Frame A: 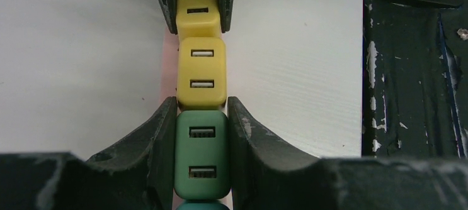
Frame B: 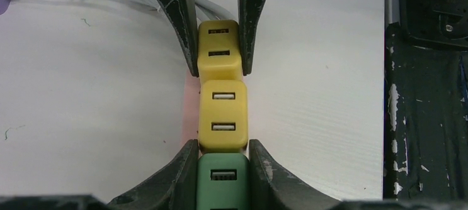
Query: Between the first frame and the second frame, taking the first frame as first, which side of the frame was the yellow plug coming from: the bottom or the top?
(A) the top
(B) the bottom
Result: A
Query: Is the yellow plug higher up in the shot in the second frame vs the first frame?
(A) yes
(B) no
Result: B
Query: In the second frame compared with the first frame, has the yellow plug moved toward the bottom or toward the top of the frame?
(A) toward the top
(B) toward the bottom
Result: B
